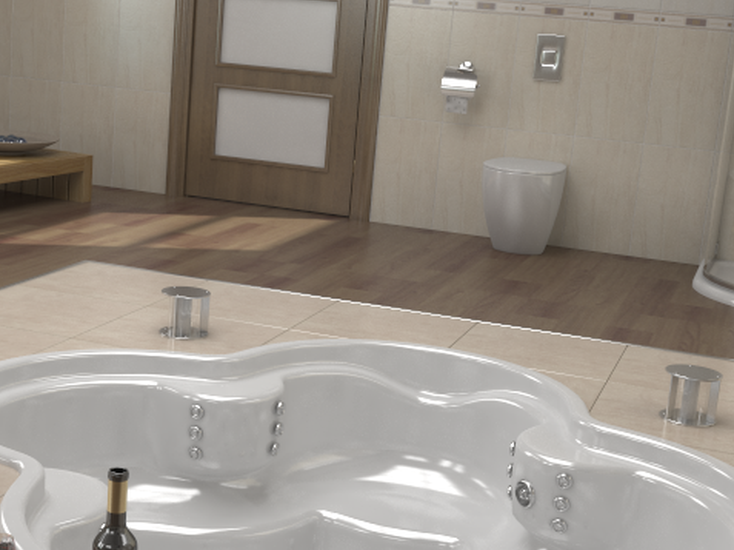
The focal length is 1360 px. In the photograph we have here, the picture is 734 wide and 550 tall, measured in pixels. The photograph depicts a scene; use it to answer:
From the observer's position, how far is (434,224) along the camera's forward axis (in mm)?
6406

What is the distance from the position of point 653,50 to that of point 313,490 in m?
2.89

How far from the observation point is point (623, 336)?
15.1 ft

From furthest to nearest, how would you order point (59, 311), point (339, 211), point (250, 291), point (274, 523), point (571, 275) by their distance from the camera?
point (339, 211), point (571, 275), point (250, 291), point (59, 311), point (274, 523)

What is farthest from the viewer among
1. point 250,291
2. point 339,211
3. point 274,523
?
point 339,211

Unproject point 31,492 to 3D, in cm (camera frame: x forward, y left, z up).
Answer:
(275, 69, -44)

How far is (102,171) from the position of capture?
688cm

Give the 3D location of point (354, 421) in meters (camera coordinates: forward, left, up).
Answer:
(4.15, 0.04, -0.45)

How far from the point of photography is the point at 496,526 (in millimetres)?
3874

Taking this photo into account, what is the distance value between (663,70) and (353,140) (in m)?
1.45

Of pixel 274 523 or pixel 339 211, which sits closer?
pixel 274 523

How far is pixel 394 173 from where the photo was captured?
6422mm

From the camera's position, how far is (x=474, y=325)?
458 cm

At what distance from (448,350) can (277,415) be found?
2.01ft

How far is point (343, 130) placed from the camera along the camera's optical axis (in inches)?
255

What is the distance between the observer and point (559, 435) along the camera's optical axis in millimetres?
3647

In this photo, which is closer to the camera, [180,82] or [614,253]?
[614,253]

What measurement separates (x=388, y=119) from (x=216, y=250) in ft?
4.28

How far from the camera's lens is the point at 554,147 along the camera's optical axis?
618 cm

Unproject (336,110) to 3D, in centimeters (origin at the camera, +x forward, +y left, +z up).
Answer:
(647, 15, 78)

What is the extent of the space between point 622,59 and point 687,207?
2.31ft

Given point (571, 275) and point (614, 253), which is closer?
point (571, 275)

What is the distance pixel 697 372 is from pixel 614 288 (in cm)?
171
